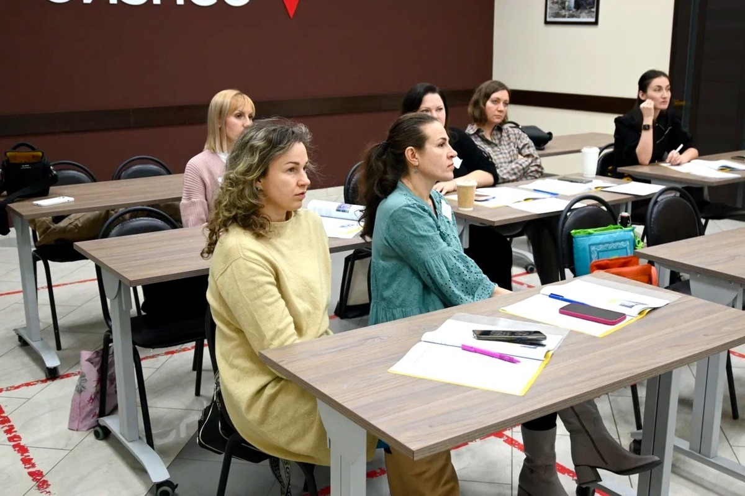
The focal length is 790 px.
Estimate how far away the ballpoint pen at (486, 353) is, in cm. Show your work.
Opposite edges: (460, 346), (520, 361)
Actual size parallel to the image plane ≈ 15.1 cm
Size in the image = √((520 − 460)² + (361 − 346)²) = 62 px
Distance = focal length × actual size ÷ size in the image = 790 × 15.1 ÷ 62 = 192.4 cm
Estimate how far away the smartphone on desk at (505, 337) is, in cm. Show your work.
Opposite edges: (473, 336), (546, 337)
Actual size parallel to the image plane ≈ 18.7 cm
Size in the image = √((546 − 473)² + (337 − 336)²) = 73 px
Distance = focal length × actual size ÷ size in the image = 790 × 18.7 ÷ 73 = 202.4 cm
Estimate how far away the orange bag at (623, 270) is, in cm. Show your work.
Opposite edges: (590, 265), (657, 278)
Actual size parallel to the image plane ≈ 24.6 cm
Size in the image = √((657 − 590)² + (278 − 265)²) = 68 px
Distance = focal length × actual size ÷ size in the image = 790 × 24.6 ÷ 68 = 285.8 cm
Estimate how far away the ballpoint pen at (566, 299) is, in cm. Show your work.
Opposite edges: (549, 294), (584, 304)
Actual size parallel to the image plane ≈ 11.2 cm
Size in the image = √((584 − 549)² + (304 − 294)²) = 36 px
Distance = focal length × actual size ÷ size in the image = 790 × 11.2 ÷ 36 = 245.8 cm
